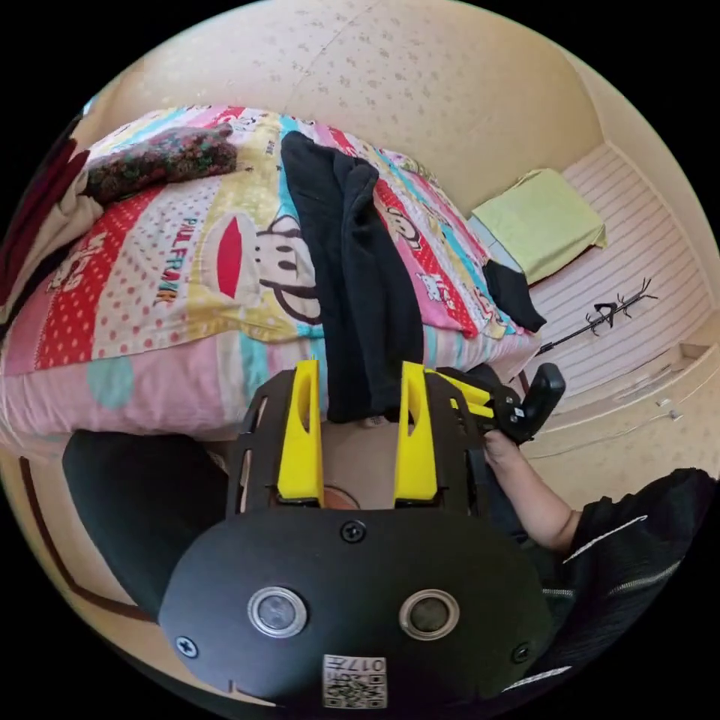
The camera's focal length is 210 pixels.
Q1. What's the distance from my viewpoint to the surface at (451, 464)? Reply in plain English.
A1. I'd say 0.069 m.

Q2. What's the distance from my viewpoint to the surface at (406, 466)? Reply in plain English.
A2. I'd say 0.069 m.

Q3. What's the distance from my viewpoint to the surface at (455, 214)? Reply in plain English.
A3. I'd say 1.112 m.

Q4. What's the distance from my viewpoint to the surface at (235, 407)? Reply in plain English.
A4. I'd say 0.207 m.

